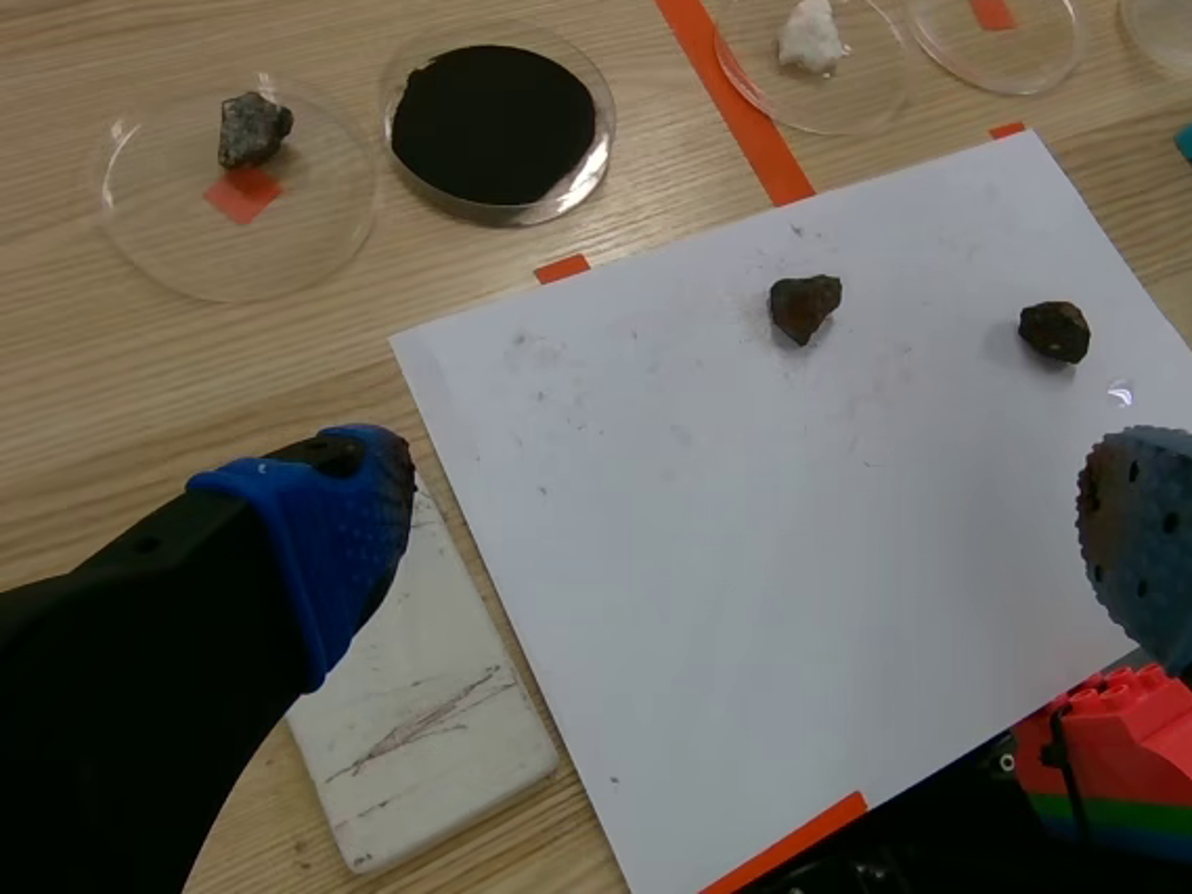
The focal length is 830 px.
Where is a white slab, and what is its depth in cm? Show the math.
Pixel: (430, 721)
Edges: (290, 729), (495, 628)
Apparent span = sqrt((495 - 290)^2 + (729 - 628)^2) = 229 px
Actual span ≈ 6.2 cm
Distance = focal length * actual span / apparent span = 830 * 6.2 / 229 = 22.5 cm
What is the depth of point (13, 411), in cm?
25.4
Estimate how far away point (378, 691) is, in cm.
23.7
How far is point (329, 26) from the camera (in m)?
0.325
